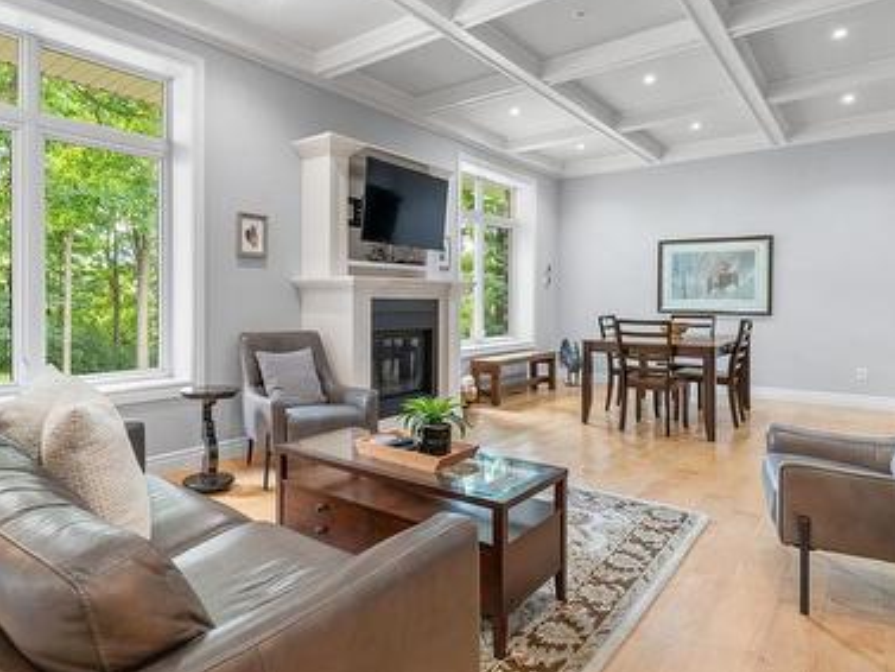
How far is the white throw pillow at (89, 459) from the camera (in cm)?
134.8
